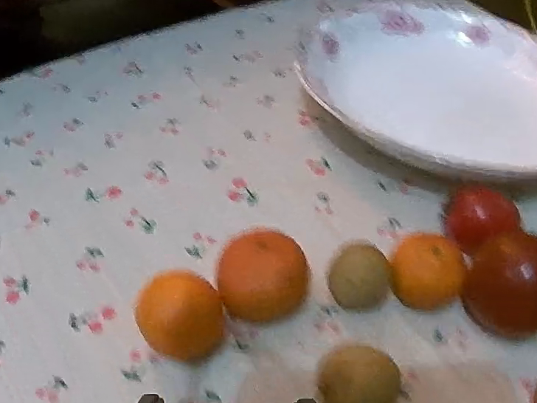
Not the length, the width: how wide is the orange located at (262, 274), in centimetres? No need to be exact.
3cm.
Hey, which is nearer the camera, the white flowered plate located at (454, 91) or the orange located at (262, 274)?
The orange.
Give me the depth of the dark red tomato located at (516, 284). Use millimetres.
174mm.
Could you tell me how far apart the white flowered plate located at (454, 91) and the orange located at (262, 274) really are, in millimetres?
194mm.
